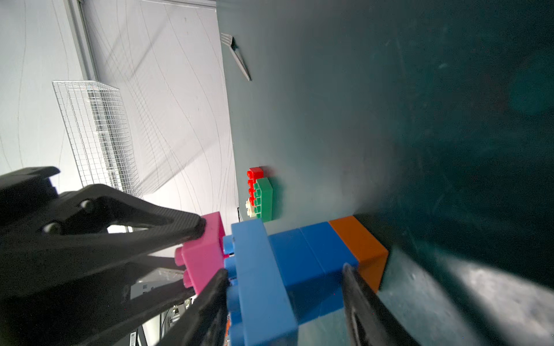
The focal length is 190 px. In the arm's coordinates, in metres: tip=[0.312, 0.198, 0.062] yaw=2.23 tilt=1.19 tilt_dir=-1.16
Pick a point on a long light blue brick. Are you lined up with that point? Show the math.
Long light blue brick: at (254, 269)
Spot straight below the gripper: (368, 253)
Error right in the picture: about 0.005 m, after correcting for the viewing angle (in raw pixels, the point is left of the landing spot)
Error up in the picture: about 0.014 m, after correcting for the viewing angle (in raw pixels, the point is below the landing spot)
Picture right, in the arm's axes = (cos(yaw), sin(yaw)) = (cos(2.23), sin(2.23)) = (-0.612, 0.790)
Picture up, in the arm's axes = (-sin(yaw), cos(yaw)) = (-0.790, -0.612)
Move = error right * picture right + error up * picture up = 0.005 * (-0.612, 0.790) + 0.014 * (-0.790, -0.612) = (-0.014, -0.005) m
New position = tip + move = (0.312, 0.198) + (-0.014, -0.005) = (0.298, 0.193) m
Length of the move = sqrt((-0.014)^2 + (-0.005)^2) = 0.015 m
Lined up (within 0.02 m)? 0.015 < 0.02, so yes
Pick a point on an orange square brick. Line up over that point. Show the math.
Orange square brick: at (360, 239)
Spot straight below the gripper: (368, 253)
Error right in the picture: about 0.003 m
Error up in the picture: about 0.013 m
Picture right, in the arm's axes = (cos(yaw), sin(yaw)) = (cos(2.23), sin(2.23)) = (-0.612, 0.790)
Picture up, in the arm's axes = (-sin(yaw), cos(yaw)) = (-0.790, -0.612)
Move = error right * picture right + error up * picture up = 0.003 * (-0.612, 0.790) + 0.013 * (-0.790, -0.612) = (-0.012, -0.006) m
New position = tip + move = (0.312, 0.198) + (-0.012, -0.006) = (0.300, 0.192) m
Length of the move = sqrt((-0.012)^2 + (-0.006)^2) = 0.013 m
Lined up already (within 0.02 m)? 0.013 < 0.02, so yes
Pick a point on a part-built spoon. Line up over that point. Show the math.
Part-built spoon: at (299, 266)
Spot straight below the gripper: (368, 253)
Error right in the picture: about 0.005 m, after correcting for the viewing angle (in raw pixels, the point is left of the landing spot)
Error up in the picture: about 0.009 m, after correcting for the viewing angle (in raw pixels, the point is below the landing spot)
Picture right, in the arm's axes = (cos(yaw), sin(yaw)) = (cos(2.23), sin(2.23)) = (-0.612, 0.790)
Picture up, in the arm's axes = (-sin(yaw), cos(yaw)) = (-0.790, -0.612)
Move = error right * picture right + error up * picture up = 0.005 * (-0.612, 0.790) + 0.009 * (-0.790, -0.612) = (-0.010, -0.002) m
New position = tip + move = (0.312, 0.198) + (-0.010, -0.002) = (0.302, 0.196) m
Length of the move = sqrt((-0.010)^2 + (-0.002)^2) = 0.010 m
Lined up already (within 0.02 m)? 0.010 < 0.02, so yes
